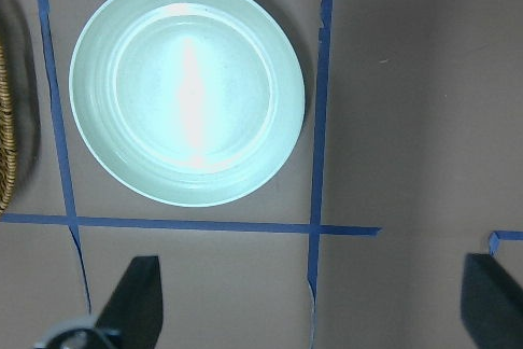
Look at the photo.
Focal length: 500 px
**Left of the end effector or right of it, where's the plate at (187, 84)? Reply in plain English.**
In this image, the plate at (187, 84) sits on the gripper's left.

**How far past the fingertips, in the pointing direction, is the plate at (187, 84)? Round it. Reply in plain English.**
The fingertips would draw level with the plate at (187, 84) after a forward move of 28 centimeters.

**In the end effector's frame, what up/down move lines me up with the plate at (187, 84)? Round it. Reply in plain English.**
In gripper coordinates, the vertical correction needed to align with the plate at (187, 84) is 3 centimeters up.

